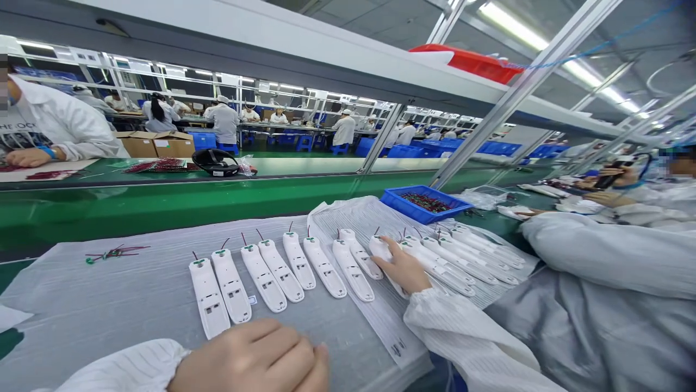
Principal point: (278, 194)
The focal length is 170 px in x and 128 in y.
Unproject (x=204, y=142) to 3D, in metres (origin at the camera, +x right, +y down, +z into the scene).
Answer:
(-1.091, -1.022, 2.541)

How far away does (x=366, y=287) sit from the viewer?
0.310 metres

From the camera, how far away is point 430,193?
0.668 m

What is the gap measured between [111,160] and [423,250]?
1264mm

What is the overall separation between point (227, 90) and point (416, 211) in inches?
156.51

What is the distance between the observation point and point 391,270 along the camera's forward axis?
12.02 inches

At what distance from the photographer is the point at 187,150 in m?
1.664

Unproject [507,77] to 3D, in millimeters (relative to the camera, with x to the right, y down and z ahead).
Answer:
(662, -448, 493)

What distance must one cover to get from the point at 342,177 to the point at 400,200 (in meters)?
0.422

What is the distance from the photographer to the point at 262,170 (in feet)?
14.898

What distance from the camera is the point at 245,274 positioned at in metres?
0.322

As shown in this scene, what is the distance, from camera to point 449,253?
40.7cm

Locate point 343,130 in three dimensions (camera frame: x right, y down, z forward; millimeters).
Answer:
(1511, -1956, 3956)

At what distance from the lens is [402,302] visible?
0.294 m

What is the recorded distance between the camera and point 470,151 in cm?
58.6
